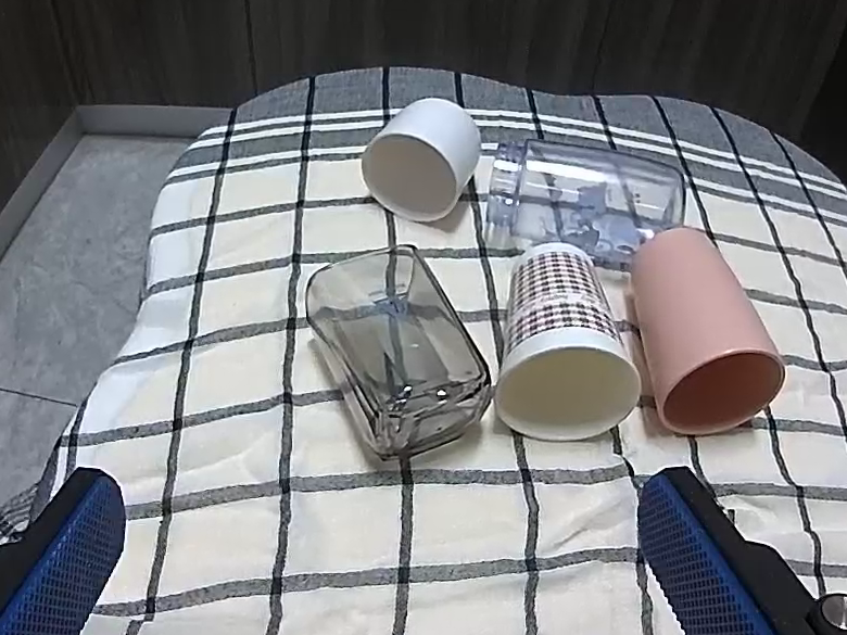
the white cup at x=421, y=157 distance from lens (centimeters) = 41.0
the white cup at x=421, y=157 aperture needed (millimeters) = 63
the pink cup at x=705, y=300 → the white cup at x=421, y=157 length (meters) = 0.191
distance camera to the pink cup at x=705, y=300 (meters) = 0.328
